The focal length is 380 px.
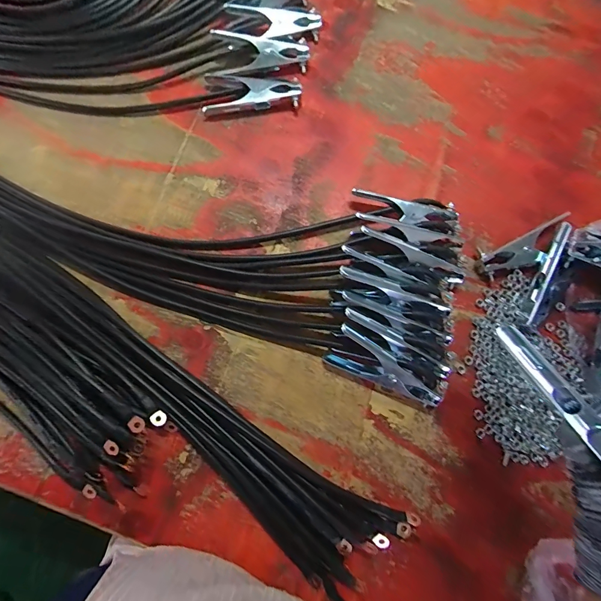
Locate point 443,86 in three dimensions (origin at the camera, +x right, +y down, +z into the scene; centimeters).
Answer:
(20.8, -31.2, 54.8)

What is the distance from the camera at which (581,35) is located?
56.0 cm

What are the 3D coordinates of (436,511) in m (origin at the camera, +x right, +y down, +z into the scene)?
(0.152, 0.237, 0.422)

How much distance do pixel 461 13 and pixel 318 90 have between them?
265mm

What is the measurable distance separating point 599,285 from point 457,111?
0.299m

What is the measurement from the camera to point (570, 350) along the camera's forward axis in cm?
44.7

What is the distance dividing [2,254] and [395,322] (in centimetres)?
47.9

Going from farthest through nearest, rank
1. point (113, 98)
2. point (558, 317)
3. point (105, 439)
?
point (113, 98)
point (558, 317)
point (105, 439)

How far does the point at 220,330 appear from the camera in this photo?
468 millimetres

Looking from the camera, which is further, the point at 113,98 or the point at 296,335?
the point at 113,98

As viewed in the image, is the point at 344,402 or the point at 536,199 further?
the point at 536,199

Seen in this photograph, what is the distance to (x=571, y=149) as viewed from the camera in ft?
1.679

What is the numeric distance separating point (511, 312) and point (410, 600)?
339 mm

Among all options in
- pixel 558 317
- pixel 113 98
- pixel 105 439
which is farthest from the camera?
pixel 113 98

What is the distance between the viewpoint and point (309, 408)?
447 millimetres

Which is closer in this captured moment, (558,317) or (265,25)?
(558,317)

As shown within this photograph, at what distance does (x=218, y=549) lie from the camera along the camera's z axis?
414 millimetres

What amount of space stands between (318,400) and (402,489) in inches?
5.38

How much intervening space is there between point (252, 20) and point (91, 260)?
413 millimetres

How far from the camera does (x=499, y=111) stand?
533 millimetres

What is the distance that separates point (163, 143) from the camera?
1.731ft

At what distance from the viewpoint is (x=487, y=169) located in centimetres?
51.4

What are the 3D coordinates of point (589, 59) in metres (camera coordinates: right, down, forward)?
(0.421, -0.351, 0.548)
